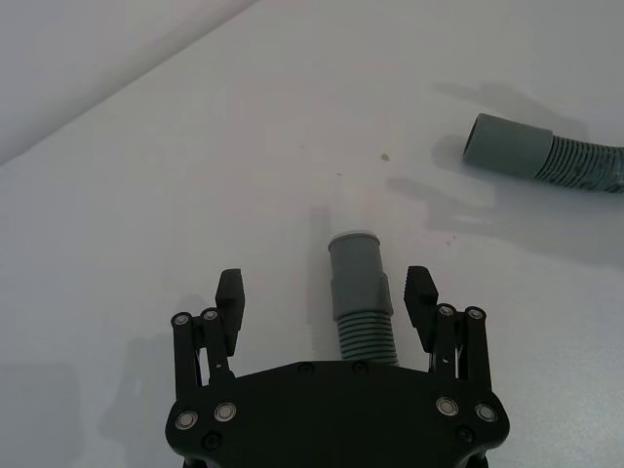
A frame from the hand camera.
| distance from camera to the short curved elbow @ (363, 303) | 16cm. |
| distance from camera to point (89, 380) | 18cm. |
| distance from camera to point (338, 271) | 18cm. |
